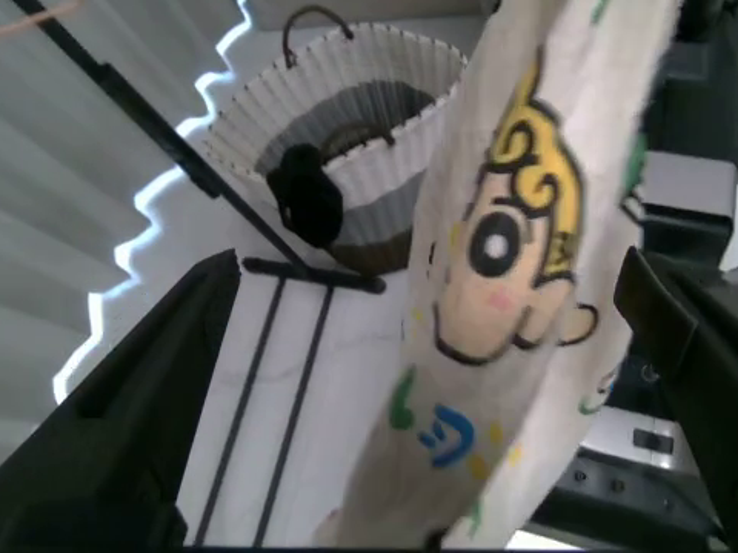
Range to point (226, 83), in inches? Roughly 67.4 inches.
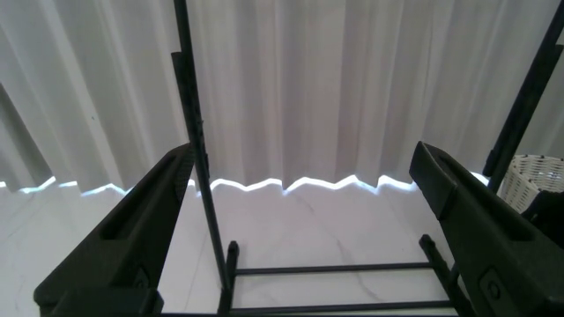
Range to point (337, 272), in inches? Roughly 38.4 inches.
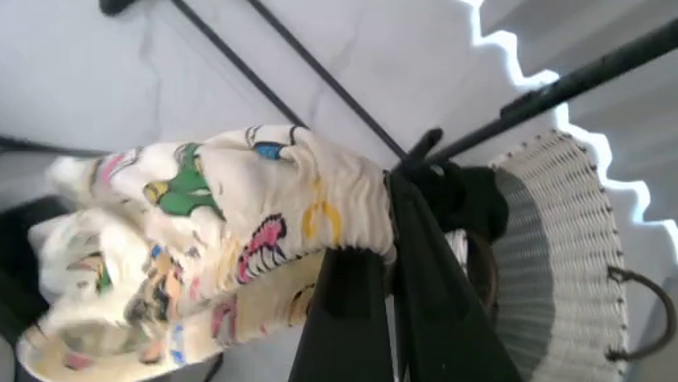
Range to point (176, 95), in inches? Roughly 37.0 inches.
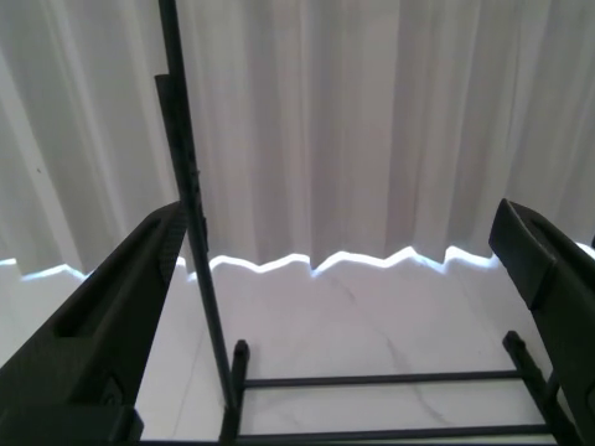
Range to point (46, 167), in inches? Roughly 46.6 inches.
